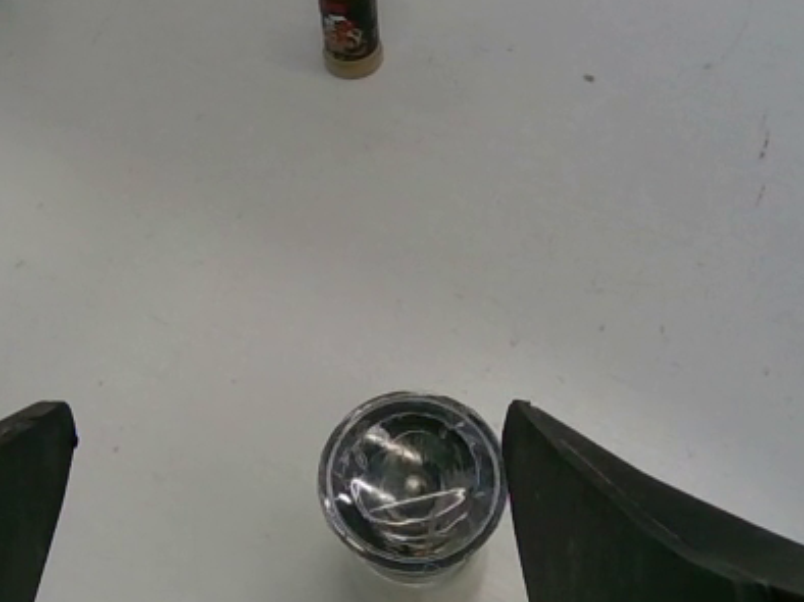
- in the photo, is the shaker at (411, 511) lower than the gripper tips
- Yes
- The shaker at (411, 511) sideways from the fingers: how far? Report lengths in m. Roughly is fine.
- Right by 0.04 metres
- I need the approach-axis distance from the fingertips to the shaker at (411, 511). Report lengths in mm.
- 40 millimetres
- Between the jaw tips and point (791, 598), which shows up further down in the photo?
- Point (791, 598)
